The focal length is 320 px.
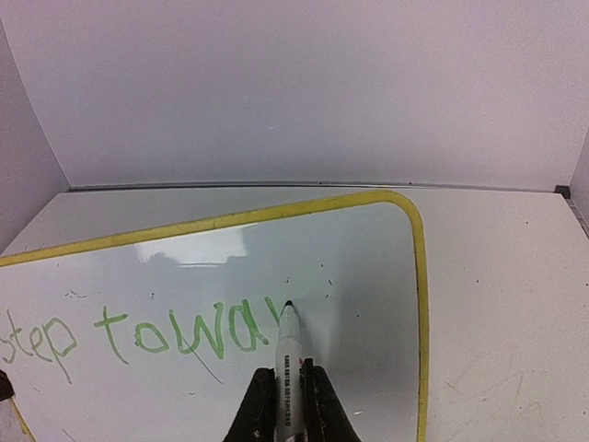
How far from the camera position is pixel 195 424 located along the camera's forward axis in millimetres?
151

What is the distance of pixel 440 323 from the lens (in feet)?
0.934

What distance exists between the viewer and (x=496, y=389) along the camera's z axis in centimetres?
21.5

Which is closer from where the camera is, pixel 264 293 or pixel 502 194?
pixel 264 293

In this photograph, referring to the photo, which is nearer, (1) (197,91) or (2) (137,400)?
(2) (137,400)

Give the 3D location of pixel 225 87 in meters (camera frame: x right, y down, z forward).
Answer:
(-0.098, -0.213, 0.477)

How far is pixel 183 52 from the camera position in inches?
17.65

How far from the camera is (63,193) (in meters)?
0.681

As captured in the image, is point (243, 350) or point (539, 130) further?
point (539, 130)

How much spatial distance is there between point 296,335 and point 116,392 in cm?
12.1

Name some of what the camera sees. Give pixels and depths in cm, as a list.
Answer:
- white marker (289, 354): 10.0 cm

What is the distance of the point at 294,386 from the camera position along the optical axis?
82 millimetres

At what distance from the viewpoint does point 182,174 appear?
620mm

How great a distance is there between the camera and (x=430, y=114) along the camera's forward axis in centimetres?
42.5

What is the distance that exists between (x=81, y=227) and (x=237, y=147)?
0.352m

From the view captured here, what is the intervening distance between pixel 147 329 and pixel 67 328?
5.4cm

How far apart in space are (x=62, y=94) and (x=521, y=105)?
2.898 feet

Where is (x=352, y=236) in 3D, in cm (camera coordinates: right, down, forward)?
(2.9, 0.7, 13.8)
